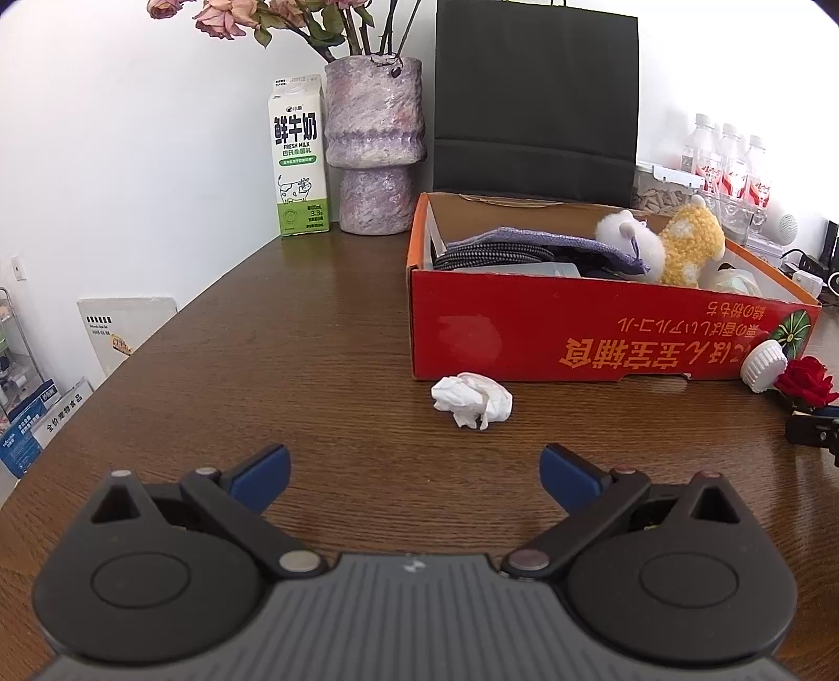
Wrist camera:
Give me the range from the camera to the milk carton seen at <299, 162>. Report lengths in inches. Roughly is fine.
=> 19 inches
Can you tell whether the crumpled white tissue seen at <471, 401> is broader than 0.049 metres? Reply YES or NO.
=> NO
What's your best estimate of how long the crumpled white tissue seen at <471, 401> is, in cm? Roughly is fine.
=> 4 centimetres
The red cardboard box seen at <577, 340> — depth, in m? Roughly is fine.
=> 0.21 metres
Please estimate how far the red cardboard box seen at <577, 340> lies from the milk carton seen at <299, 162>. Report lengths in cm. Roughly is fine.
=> 44 centimetres
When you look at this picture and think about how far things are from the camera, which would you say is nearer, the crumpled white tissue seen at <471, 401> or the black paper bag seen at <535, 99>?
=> The crumpled white tissue
